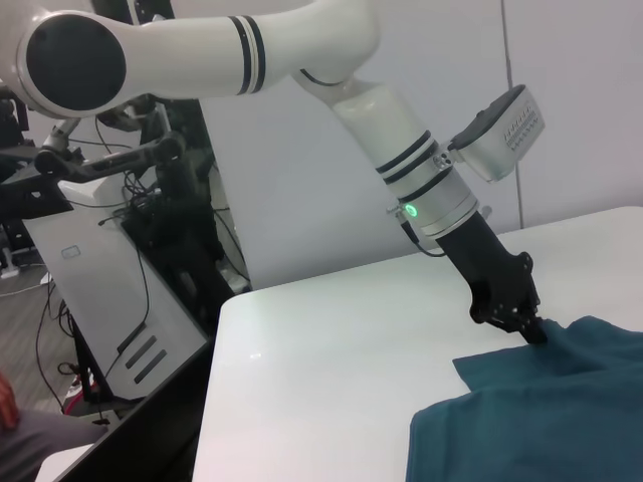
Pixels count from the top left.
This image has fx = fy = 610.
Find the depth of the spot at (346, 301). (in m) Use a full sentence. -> The spot at (346, 301) has a depth from the camera of 0.777 m.
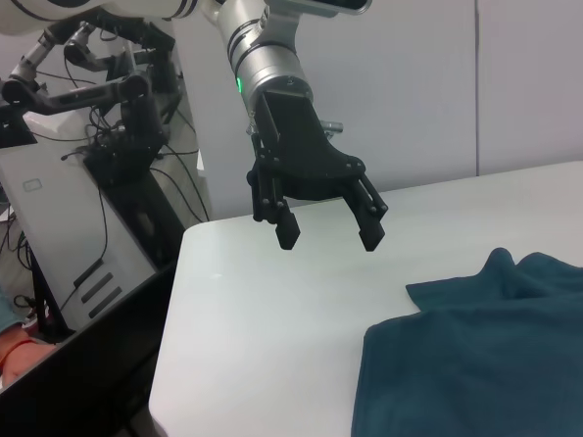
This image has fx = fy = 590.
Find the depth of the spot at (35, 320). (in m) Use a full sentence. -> The spot at (35, 320) has a depth from the camera of 2.059 m.
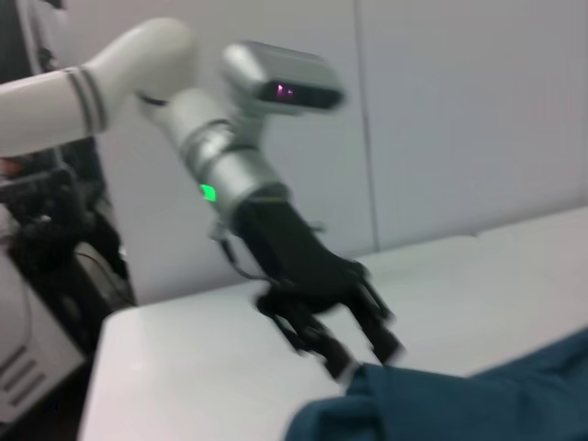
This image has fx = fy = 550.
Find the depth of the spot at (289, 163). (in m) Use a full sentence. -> The spot at (289, 163) has a depth from the camera of 0.840 m.
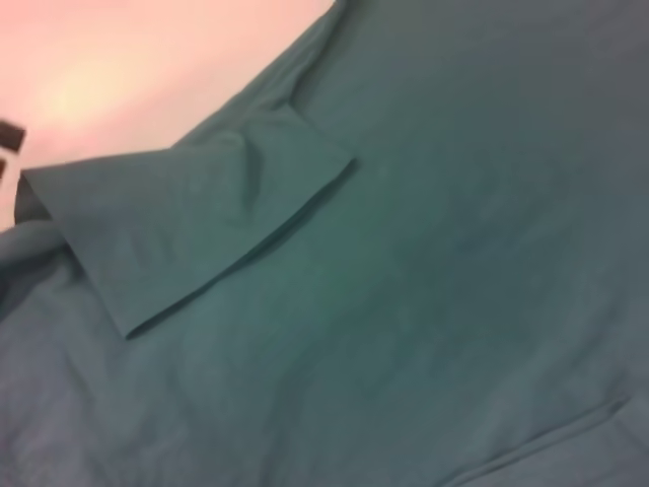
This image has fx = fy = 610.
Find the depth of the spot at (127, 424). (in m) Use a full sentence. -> The spot at (127, 424) has a depth from the camera of 0.339 m.
